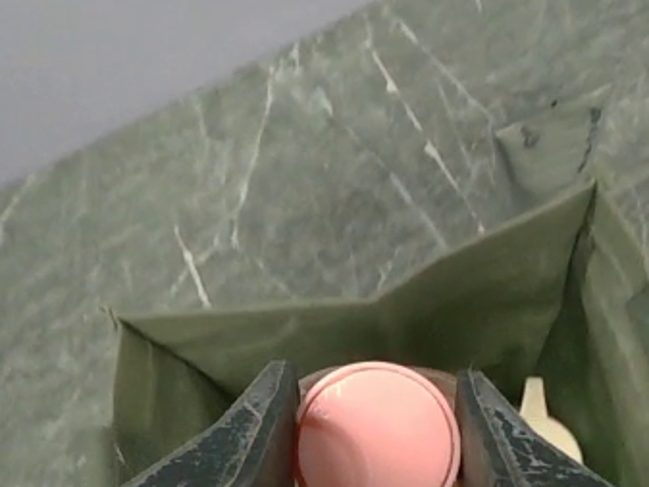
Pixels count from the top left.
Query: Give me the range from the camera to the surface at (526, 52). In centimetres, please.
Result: 65.4 cm.
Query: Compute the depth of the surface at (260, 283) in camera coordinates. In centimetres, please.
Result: 61.8 cm.
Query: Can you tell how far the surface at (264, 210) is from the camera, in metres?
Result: 0.643 m.
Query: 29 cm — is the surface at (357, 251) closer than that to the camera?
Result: No.
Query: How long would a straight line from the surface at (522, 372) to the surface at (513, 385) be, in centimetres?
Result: 1.9 cm.
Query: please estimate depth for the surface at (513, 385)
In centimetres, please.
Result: 47.6 cm.
